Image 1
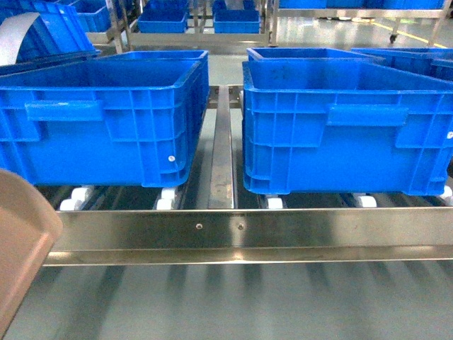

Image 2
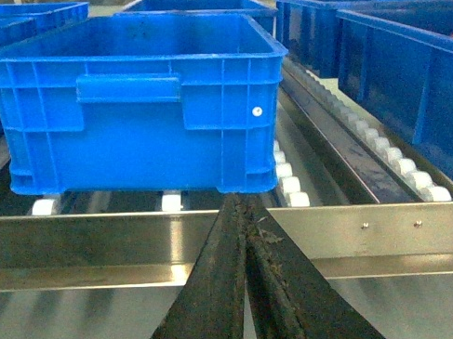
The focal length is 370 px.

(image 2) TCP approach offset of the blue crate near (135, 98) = 25 cm
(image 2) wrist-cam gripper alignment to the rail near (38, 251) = Left by 18 cm, then down by 24 cm
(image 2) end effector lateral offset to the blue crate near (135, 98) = Left by 8 cm
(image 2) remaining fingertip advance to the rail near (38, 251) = 19 cm
